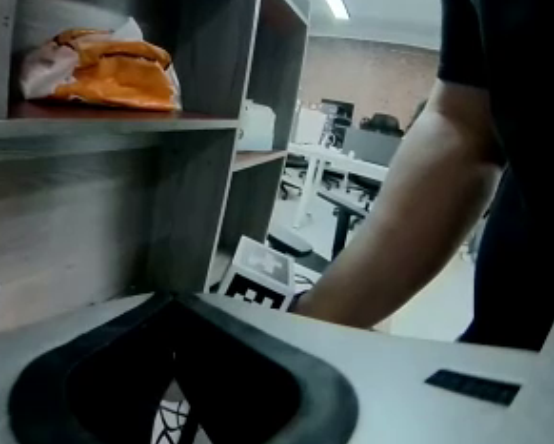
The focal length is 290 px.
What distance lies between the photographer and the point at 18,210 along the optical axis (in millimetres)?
238

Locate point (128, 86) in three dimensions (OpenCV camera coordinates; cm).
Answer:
(-15.6, -14.7, 26.0)

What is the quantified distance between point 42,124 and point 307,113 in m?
2.715

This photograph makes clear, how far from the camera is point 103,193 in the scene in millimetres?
356

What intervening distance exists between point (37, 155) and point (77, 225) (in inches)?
5.01

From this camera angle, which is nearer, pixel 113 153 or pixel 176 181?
pixel 113 153

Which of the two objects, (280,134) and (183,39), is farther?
(280,134)

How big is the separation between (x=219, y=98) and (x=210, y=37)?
0.307ft

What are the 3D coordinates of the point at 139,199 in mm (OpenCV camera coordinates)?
(-220, -32, 434)

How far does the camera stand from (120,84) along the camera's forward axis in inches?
9.90

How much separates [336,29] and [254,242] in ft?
17.576

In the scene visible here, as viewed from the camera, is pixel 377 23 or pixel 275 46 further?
pixel 377 23

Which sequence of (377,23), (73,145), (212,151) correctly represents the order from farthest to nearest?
(377,23), (212,151), (73,145)

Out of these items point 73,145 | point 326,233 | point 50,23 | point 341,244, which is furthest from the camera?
point 326,233

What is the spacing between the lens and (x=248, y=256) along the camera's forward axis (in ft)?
0.957

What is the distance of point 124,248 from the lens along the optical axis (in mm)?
448

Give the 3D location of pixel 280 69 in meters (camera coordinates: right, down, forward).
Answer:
(0.024, -0.321, 0.577)

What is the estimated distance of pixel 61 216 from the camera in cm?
30.1

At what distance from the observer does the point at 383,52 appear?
4.446 m

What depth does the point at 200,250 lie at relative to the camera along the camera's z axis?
463 millimetres

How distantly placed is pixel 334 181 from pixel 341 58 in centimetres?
225.3

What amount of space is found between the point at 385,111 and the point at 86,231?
5112mm

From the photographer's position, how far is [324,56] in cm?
472.4
